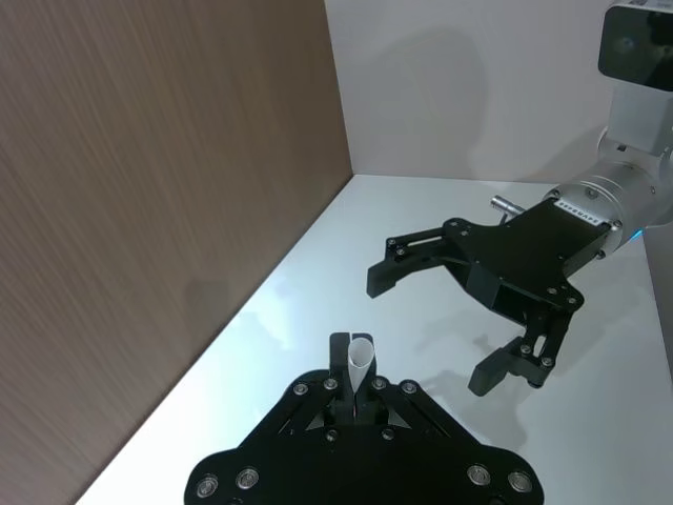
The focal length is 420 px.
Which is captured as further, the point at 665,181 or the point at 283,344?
the point at 283,344

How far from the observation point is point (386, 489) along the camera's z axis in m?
0.114

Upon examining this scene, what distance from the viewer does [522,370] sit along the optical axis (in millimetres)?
190

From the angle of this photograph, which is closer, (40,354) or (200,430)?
(40,354)

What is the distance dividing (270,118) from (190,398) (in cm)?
39.3

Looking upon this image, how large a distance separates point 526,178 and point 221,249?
53.7 cm

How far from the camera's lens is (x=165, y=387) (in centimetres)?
48.7

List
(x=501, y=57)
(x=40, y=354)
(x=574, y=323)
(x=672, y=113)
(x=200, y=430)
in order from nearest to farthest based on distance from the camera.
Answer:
(x=672, y=113) → (x=40, y=354) → (x=200, y=430) → (x=574, y=323) → (x=501, y=57)

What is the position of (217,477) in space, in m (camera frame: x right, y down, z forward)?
(-0.034, 0.063, 0.117)

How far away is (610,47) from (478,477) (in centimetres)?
21.4

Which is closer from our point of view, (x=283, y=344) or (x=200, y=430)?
(x=200, y=430)

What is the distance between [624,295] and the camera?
1.731ft

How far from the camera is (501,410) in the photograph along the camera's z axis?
0.412 metres

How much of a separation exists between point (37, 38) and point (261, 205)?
13.17 inches

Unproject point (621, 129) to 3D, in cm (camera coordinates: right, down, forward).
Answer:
(17.4, -7.6, 24.9)

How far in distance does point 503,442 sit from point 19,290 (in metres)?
0.441

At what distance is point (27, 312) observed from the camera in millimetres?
337

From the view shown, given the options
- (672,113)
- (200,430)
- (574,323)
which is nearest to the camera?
(672,113)

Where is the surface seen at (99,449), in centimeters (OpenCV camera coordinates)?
(-24.0, 19.8, 41.5)

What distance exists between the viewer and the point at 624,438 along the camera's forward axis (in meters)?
0.378

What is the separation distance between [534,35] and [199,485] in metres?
0.688

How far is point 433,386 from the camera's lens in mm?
441

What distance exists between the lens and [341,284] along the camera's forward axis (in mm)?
605
